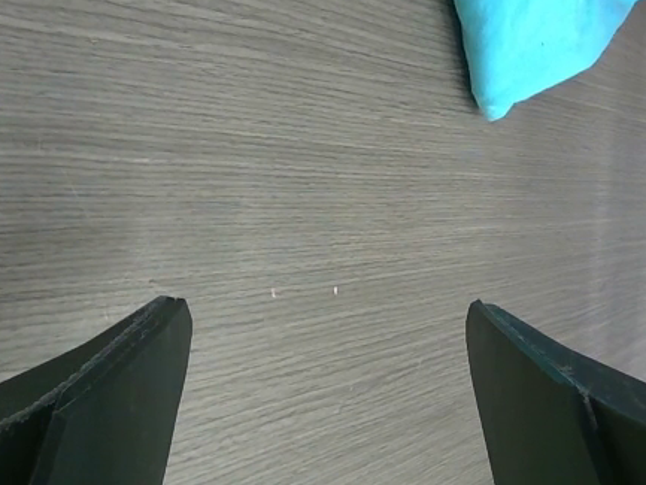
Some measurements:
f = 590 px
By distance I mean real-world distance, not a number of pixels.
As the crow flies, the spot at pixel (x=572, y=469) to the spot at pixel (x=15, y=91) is 16.5 cm.
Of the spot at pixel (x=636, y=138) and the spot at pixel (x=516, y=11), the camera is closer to the spot at pixel (x=516, y=11).
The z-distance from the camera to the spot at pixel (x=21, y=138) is 16.7 cm.
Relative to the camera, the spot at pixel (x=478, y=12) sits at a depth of 27.5 cm.
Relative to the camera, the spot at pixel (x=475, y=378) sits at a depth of 13.9 cm.
